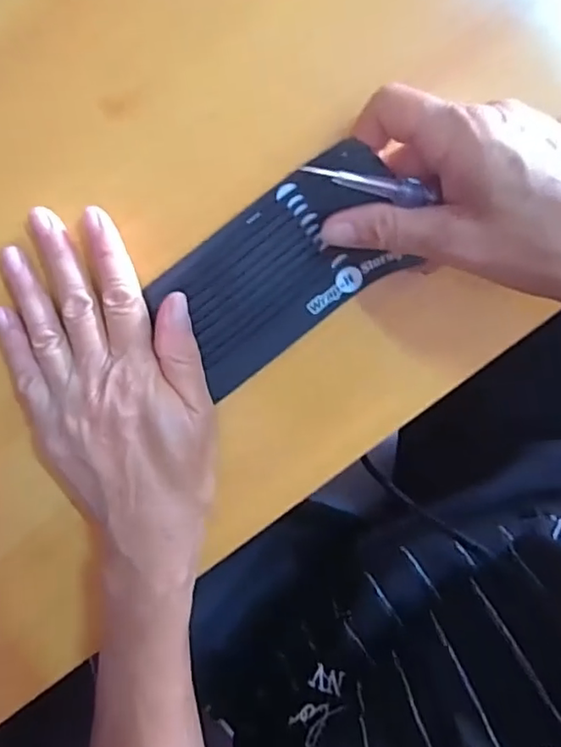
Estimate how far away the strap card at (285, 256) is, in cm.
28.9
